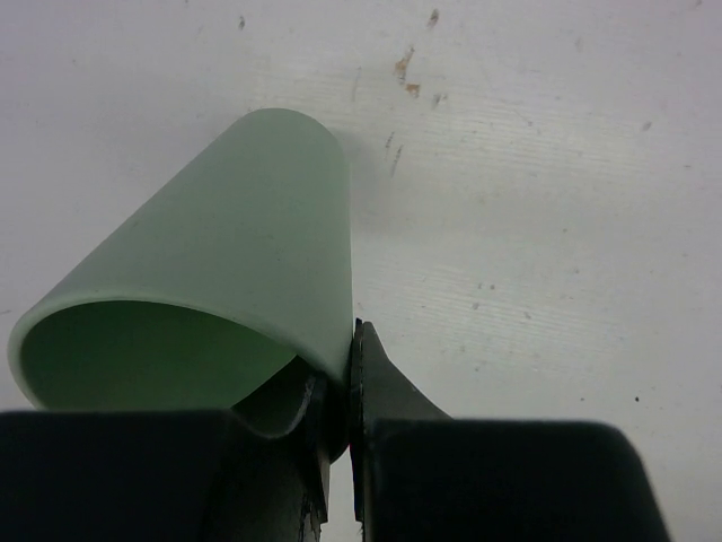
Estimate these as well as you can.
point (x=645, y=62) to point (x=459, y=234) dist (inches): 5.4
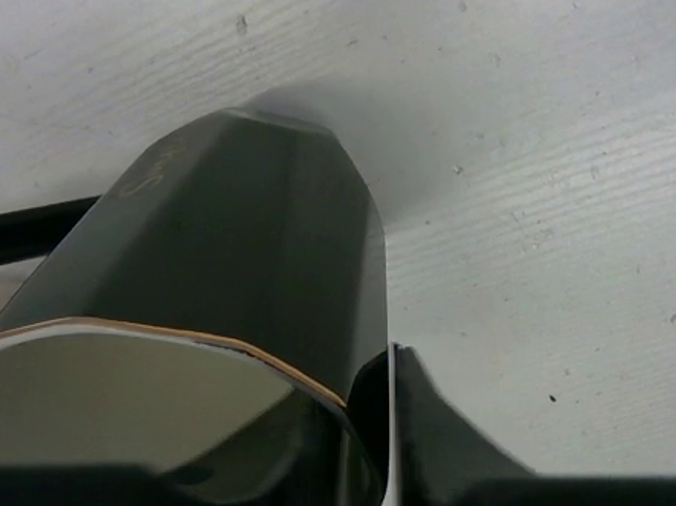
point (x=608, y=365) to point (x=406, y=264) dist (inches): 3.5
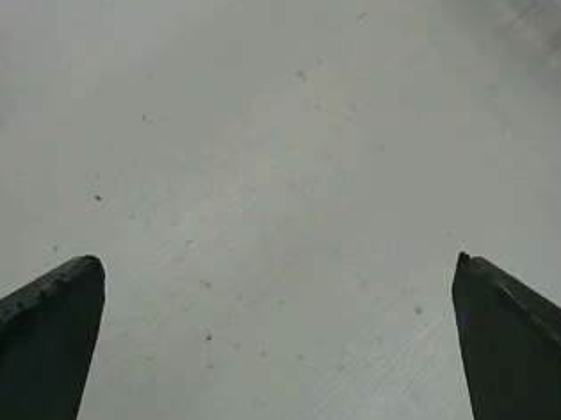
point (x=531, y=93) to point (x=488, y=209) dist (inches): 3.6
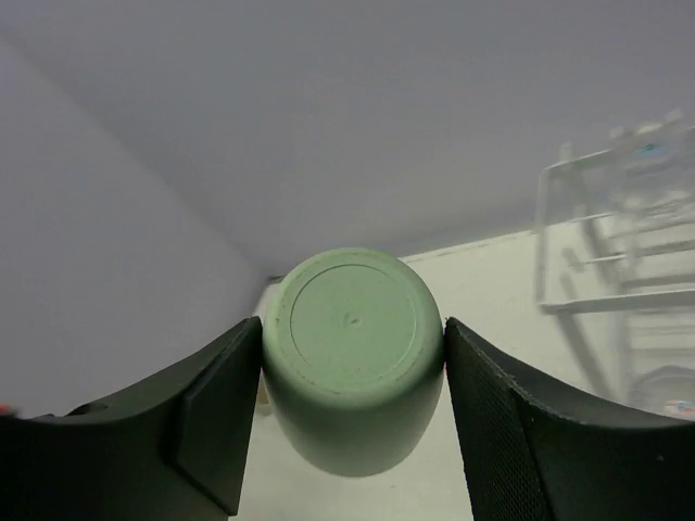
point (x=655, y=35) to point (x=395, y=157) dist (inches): 14.0
